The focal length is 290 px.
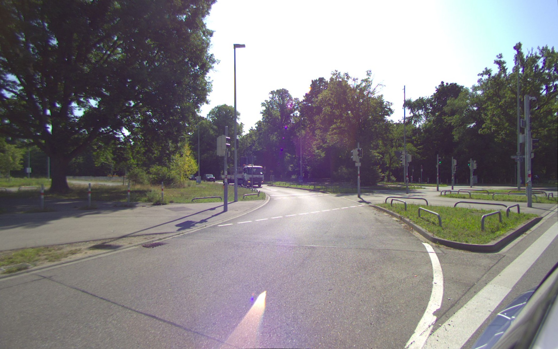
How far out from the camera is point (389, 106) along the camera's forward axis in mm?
37604

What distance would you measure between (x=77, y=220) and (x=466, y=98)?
58329mm

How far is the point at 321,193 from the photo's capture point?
22.4m

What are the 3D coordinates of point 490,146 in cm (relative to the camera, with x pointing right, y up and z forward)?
(3834, 421, 5139)

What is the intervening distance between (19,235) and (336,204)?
12.2m

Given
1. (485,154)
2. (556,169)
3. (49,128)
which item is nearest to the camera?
(49,128)

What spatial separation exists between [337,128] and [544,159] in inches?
2258

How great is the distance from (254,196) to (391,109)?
27.9m

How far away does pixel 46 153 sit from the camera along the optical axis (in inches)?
792

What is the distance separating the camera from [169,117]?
18.5 m

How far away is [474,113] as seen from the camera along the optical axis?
48099 mm

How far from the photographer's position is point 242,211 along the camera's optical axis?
1204cm

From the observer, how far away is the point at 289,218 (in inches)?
395

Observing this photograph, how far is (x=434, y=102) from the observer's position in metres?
64.0

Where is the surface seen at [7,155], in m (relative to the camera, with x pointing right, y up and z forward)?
(-44.76, 2.48, 48.30)

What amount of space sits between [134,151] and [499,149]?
53187mm

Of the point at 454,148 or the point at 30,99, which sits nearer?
the point at 30,99

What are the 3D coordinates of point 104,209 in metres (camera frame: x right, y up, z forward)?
(-6.84, -1.49, 11.57)

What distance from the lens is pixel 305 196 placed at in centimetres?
2028

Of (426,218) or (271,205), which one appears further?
(271,205)

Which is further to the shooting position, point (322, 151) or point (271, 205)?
point (322, 151)

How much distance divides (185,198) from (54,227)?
8.99m

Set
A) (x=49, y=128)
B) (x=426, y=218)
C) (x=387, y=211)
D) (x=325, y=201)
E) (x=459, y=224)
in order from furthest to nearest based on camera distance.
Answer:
(x=49, y=128) > (x=325, y=201) > (x=387, y=211) > (x=426, y=218) > (x=459, y=224)
